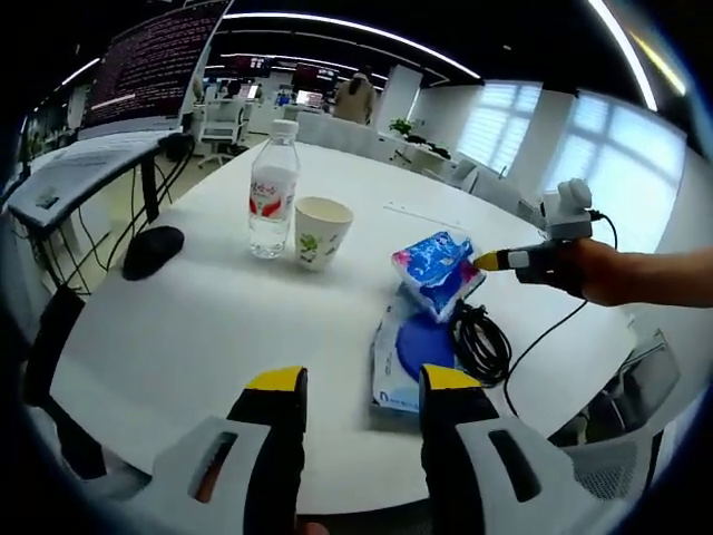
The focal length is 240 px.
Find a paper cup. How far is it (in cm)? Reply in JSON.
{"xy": [320, 231], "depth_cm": 26.3}
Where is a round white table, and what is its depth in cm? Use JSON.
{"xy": [201, 323], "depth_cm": 18.7}
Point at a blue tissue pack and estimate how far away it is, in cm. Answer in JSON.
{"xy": [435, 268], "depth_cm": 29.4}
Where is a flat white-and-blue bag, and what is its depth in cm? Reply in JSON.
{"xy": [401, 359], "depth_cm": 22.5}
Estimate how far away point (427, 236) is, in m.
0.507
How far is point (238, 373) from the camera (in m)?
0.167
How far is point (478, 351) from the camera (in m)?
0.250
